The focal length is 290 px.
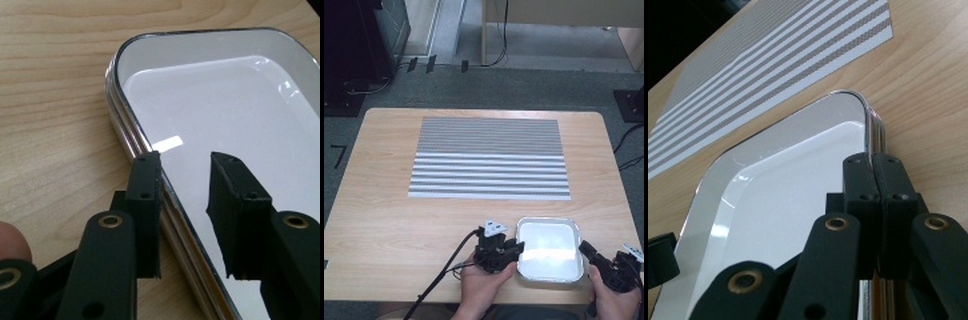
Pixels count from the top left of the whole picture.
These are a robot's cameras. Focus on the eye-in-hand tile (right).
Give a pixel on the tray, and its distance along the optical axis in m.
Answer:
[784,185], 0.197 m

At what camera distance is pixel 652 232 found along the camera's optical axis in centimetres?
32.2

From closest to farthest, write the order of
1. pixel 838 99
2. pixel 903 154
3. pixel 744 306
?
pixel 744 306 → pixel 903 154 → pixel 838 99

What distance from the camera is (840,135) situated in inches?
7.05

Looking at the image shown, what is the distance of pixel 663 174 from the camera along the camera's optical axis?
15.23 inches

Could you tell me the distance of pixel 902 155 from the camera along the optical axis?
14.9 cm

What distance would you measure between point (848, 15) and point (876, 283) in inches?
9.68

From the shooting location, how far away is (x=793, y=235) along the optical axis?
16.9 cm

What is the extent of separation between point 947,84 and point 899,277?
0.380 ft

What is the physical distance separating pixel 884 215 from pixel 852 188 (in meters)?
0.012

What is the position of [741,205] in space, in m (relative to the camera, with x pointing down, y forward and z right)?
(0.033, 0.218, -0.047)

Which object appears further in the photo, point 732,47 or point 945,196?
point 732,47

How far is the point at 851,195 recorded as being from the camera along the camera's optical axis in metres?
0.077

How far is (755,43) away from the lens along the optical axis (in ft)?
1.299

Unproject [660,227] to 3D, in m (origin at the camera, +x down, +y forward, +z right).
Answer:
(0.068, 0.314, -0.147)

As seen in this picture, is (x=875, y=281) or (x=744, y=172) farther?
(x=744, y=172)

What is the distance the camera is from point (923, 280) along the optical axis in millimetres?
67

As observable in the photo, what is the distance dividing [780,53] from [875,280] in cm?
28.7
